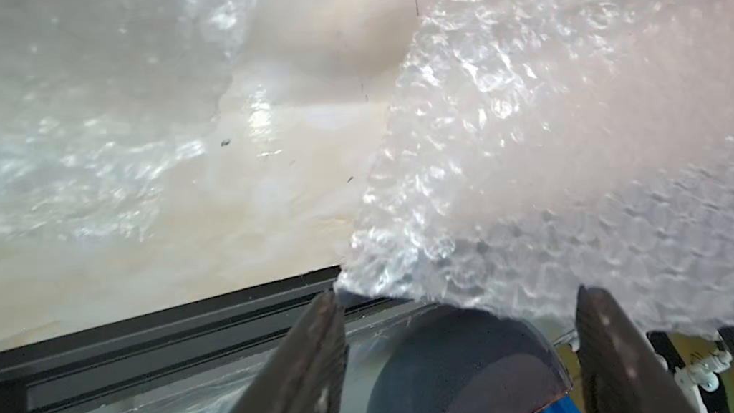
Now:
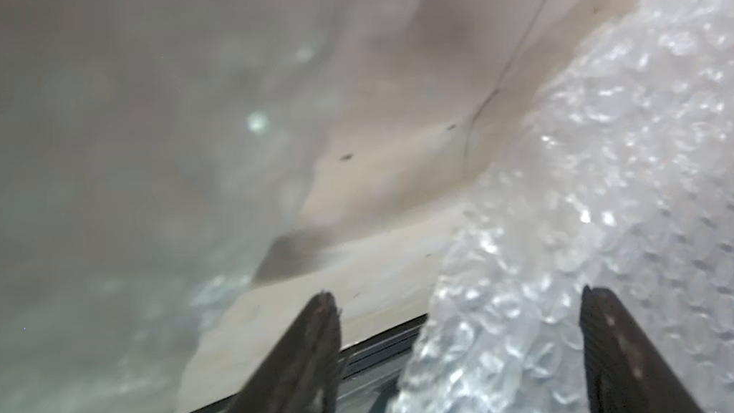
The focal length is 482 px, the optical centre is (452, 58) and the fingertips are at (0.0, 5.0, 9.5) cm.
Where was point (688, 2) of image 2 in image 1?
out of view
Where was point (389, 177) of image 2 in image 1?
[357, 23]
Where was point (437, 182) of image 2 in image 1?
[400, 43]
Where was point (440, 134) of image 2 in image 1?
out of view
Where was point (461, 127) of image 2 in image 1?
out of view
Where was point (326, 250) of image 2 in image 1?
[312, 107]
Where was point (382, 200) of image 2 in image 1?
[354, 51]
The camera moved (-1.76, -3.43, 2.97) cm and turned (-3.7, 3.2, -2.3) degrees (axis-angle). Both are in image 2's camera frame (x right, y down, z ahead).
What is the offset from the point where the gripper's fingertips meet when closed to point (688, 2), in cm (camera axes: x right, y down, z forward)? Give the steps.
In image 1: out of view, so can't triangulate
Depth by eye ≈ 8.4 cm
Right of the camera = (x - centre x) × depth / focal length = (688 - 452) × 8.4 / 482 = 4.1 cm
Down from the camera = (y - centre y) × depth / focal length = (2 - 58) × 8.4 / 482 = -1.0 cm
Offset = (right, down, depth) - fingertips = (4.1, -1.0, 8.4) - (0.0, 5.0, 9.5) = (4.1, -6.0, -1.1) cm
Is that point where the fingertips would close? no
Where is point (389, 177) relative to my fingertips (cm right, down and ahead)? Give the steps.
In image 1: (357, 23)
Lens distortion: small
With the camera's turn undone = (357, 23) rotated by (3.7, -3.2, 2.3) degrees = (330, -14)
Parallax in y = -14 - 177 = -191 px
Pixels from centre = -14 - 58 = -72 px
Depth = (focal length × move down - pixels from centre × move ahead) / parallax = (482 × (-3.43) - (-72) × 2.97) / (-191) = (-1653.26 - (-213.84)) / (-191) = -1439.42 / (-191) = 7.5 cm
Right of the camera ≈ -1.0 cm
Down from the camera ≈ 1.7 cm
Offset = (right, down, depth) - fingertips = (-1.0, 1.7, 7.5) - (0.0, 5.0, 9.5) = (-1.0, -3.3, -2.0) cm
Is that point where the fingertips would close? no
